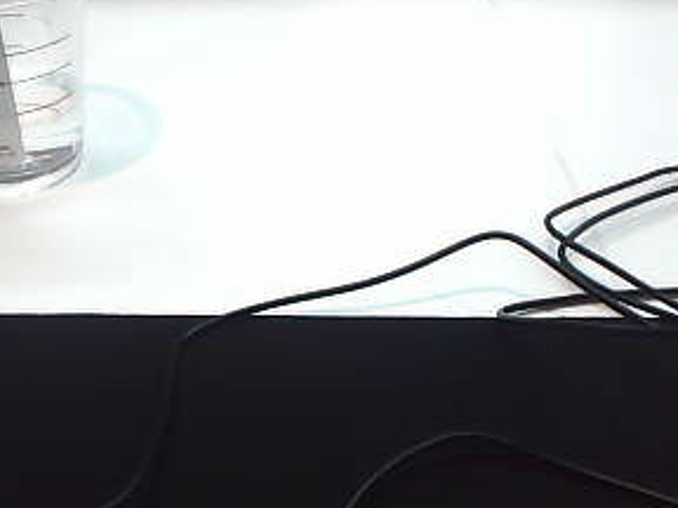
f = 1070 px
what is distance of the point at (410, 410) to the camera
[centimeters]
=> 32.9 cm.
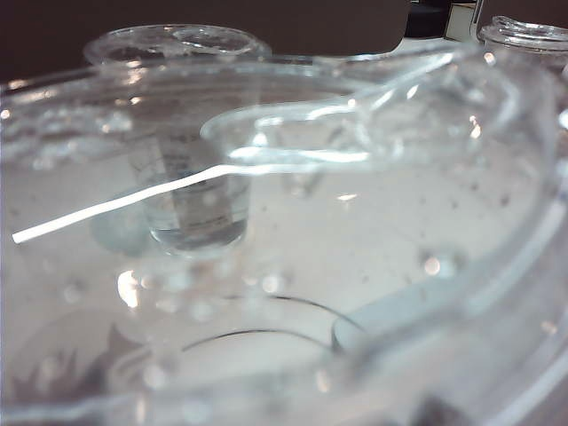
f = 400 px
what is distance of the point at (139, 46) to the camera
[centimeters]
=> 19.9 cm.
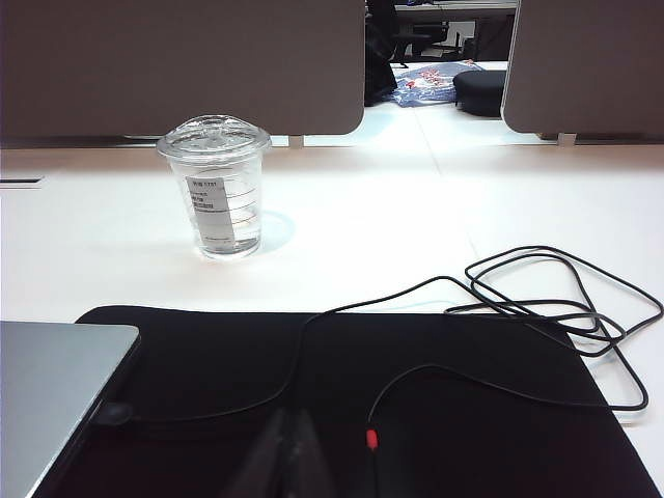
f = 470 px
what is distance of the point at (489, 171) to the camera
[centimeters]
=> 63.2 cm.
